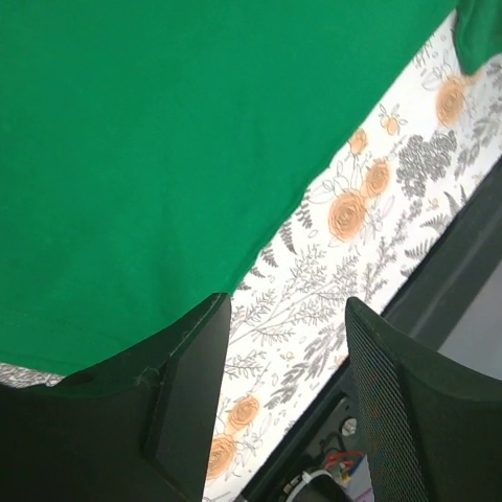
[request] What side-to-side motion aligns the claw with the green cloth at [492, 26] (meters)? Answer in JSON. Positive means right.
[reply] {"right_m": 0.18}
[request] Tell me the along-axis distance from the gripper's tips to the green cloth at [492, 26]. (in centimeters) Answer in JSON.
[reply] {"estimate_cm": 30}
